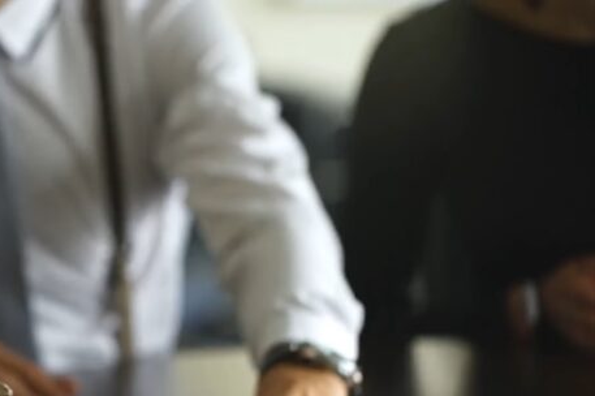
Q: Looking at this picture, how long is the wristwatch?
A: Roughly 0.2 ft.
